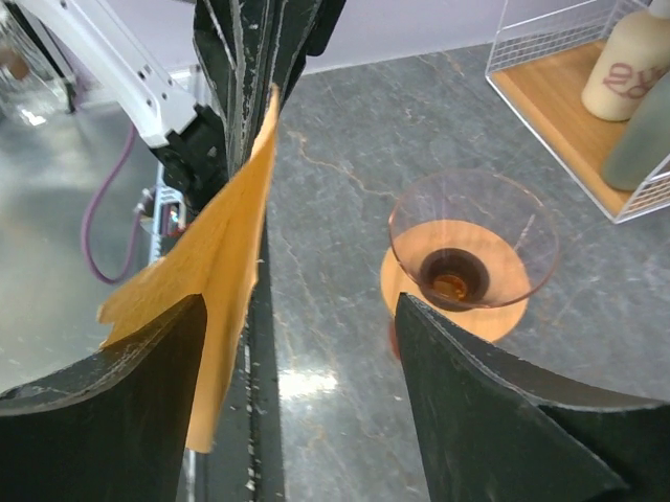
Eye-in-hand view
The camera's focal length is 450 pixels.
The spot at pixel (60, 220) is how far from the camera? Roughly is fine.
The depth is 62 centimeters.
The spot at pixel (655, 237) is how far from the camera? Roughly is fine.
The depth is 55 centimeters.
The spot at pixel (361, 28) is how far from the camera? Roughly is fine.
The depth is 77 centimeters.
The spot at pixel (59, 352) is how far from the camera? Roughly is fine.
The depth is 52 centimeters.
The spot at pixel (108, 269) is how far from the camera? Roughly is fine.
The depth is 57 centimeters.
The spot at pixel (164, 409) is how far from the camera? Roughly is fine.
The depth is 10 centimeters.
